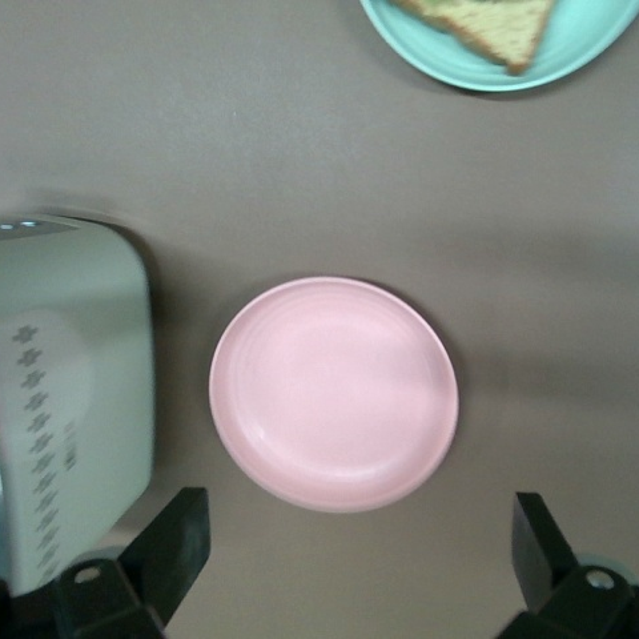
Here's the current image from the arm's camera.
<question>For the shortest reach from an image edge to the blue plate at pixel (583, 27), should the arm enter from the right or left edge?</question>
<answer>right</answer>
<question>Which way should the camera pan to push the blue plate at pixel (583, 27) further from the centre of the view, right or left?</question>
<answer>left</answer>
